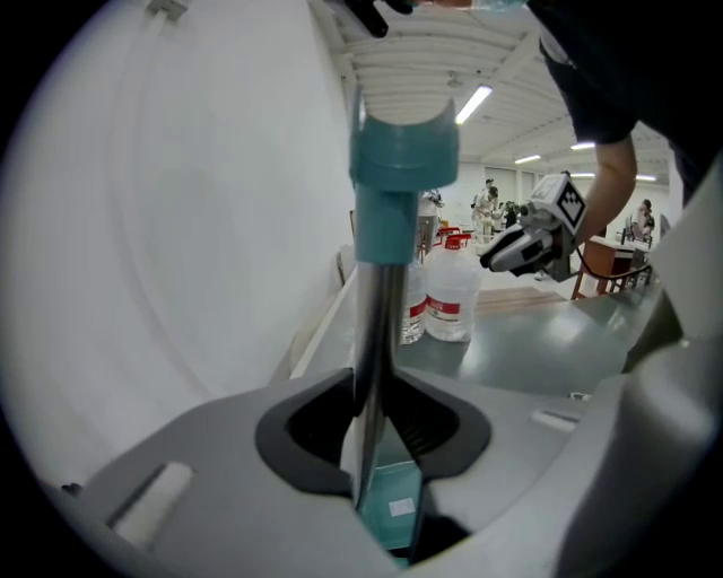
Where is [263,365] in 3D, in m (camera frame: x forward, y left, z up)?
(0.354, 0.242, -0.189)

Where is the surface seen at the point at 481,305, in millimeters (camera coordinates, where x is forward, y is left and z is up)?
(1047, -814, -128)

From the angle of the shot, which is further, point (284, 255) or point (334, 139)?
point (334, 139)

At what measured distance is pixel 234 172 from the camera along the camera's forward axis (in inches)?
10.79

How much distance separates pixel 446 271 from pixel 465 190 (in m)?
6.269

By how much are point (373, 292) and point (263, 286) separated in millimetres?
403

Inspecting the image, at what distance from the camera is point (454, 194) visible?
16.707 feet

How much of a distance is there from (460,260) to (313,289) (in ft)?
2.071

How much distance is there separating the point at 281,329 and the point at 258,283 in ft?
0.484

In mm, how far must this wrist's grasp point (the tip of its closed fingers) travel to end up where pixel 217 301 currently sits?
316

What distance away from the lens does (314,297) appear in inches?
25.62

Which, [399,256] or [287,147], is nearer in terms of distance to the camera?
[399,256]

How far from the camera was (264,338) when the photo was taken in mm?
371

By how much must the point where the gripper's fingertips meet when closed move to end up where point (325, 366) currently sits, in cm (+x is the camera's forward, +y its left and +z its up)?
(14.1, 6.9, -7.2)

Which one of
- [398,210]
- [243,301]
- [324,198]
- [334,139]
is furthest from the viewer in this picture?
[334,139]

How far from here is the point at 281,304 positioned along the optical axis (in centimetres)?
44.9

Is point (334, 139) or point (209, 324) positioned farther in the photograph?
point (334, 139)

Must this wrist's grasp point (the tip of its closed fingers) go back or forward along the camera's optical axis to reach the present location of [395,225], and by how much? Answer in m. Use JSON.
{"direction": "back", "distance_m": 0.049}

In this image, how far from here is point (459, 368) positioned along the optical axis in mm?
690

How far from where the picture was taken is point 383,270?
6.7 centimetres

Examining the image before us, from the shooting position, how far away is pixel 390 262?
6.5 cm

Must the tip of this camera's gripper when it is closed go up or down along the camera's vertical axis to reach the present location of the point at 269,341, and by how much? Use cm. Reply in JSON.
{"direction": "down", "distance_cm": 8.4}

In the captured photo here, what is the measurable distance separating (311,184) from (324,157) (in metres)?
0.310

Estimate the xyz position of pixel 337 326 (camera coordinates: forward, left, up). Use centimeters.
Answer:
(31.8, 5.2, -7.6)

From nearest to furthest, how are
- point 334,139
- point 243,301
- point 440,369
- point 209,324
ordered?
point 209,324 → point 243,301 → point 440,369 → point 334,139

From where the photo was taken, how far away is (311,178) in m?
0.640

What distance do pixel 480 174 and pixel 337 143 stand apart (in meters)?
6.434
